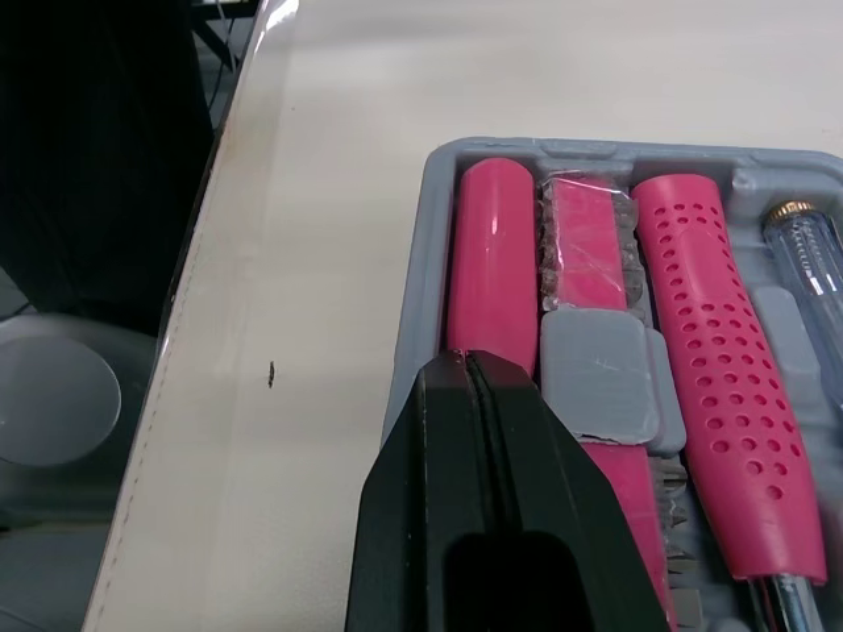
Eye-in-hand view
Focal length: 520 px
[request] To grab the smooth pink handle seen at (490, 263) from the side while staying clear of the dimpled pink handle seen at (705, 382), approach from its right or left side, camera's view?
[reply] Left
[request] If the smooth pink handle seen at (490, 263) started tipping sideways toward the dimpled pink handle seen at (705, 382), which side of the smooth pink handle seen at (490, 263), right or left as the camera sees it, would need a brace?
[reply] Right
